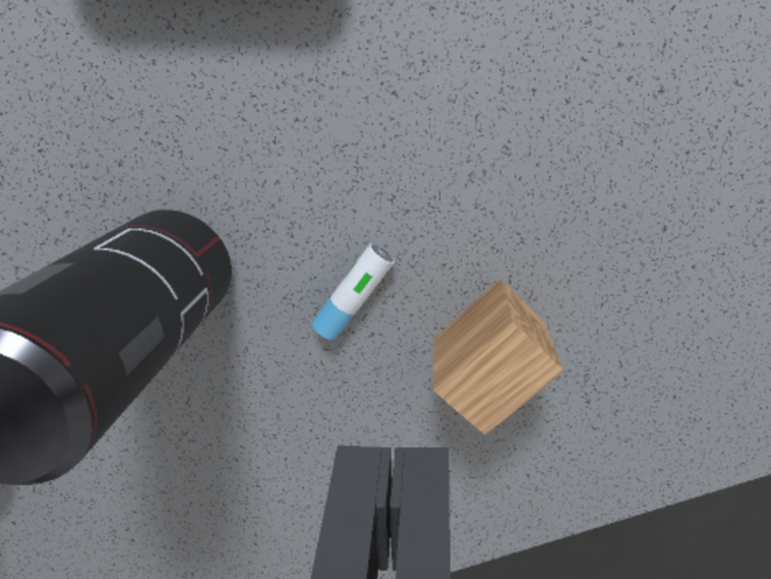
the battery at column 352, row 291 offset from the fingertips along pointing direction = 14.3 cm
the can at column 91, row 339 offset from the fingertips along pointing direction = 4.7 cm
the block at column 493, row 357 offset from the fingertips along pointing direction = 10.5 cm
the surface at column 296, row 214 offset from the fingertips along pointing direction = 16.2 cm
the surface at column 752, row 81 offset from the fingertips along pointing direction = 17.3 cm
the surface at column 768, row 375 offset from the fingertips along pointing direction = 14.9 cm
